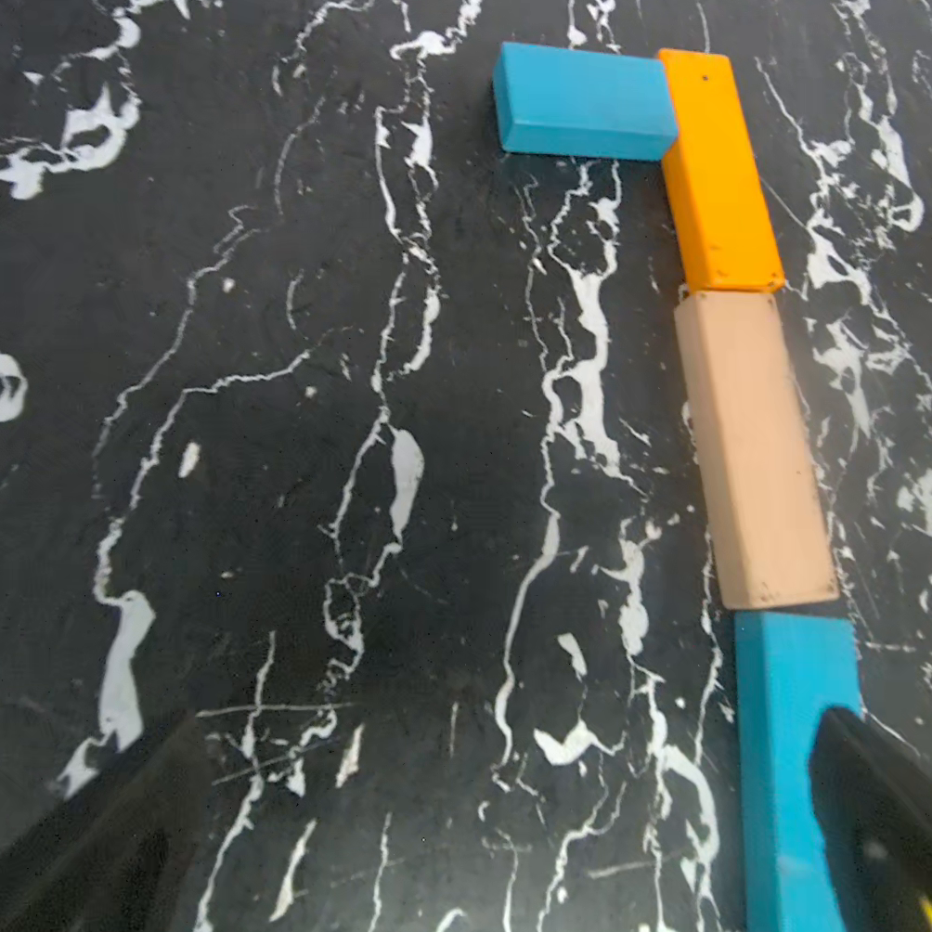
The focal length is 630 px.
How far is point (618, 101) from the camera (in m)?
0.210
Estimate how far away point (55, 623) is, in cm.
14.0
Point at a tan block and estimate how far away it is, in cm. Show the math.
Position in the image: (767, 525)
Edges: (724, 291), (781, 605)
Apparent span = √((781 - 724)² + (605 - 291)²) = 319 px
True span ≈ 8.9 cm
Depth = focal length · true span / apparent span = 630 · 8.9 / 319 = 17.6 cm
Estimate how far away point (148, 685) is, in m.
0.142
